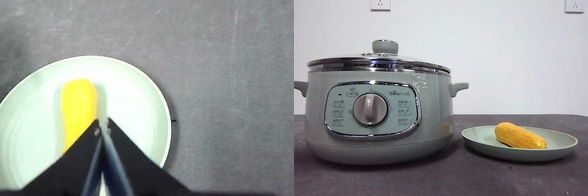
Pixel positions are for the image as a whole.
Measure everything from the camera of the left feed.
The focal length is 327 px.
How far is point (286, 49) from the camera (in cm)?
40.0
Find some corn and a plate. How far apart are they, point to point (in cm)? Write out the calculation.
Corn: at (78, 109), depth ≈ 34.4 cm
Plate: at (20, 138), depth ≈ 37.2 cm
Gap in the image plane ≈ 7.7 cm
Depth gap = 37.2 - 34.4 = 2.8 cm
Total distance = √(gap in the image plane² + depth gap²) = √(7.7² + 2.8²) = 8.2 cm
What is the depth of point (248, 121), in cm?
34.8
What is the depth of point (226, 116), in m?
0.356
